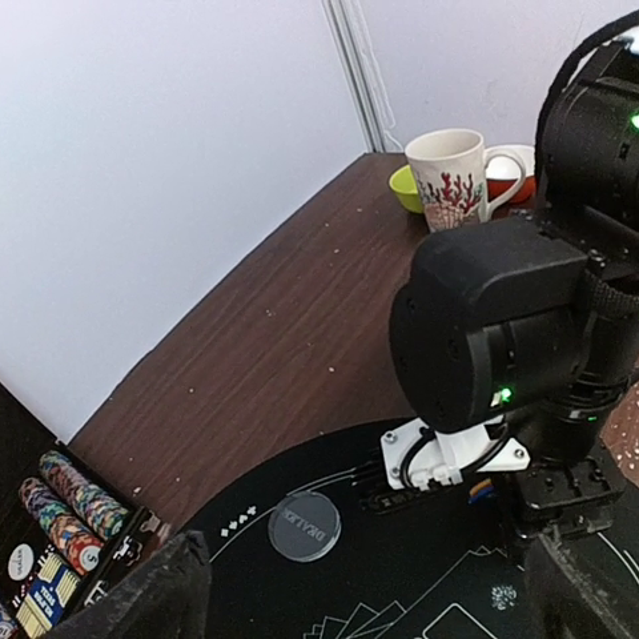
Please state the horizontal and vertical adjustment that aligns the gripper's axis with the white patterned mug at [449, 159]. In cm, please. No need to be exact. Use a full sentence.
The sideways and vertical offset from the gripper's axis to the white patterned mug at [449, 159] is 8 cm to the right and 7 cm up.
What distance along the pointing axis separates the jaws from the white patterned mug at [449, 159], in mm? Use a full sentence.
Only counting the approach direction, the white patterned mug at [449, 159] is forward of the fingertip plane by 428 mm.
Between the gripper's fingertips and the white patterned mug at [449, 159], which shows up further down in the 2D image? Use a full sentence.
In the 2D image, the gripper's fingertips appear further down.
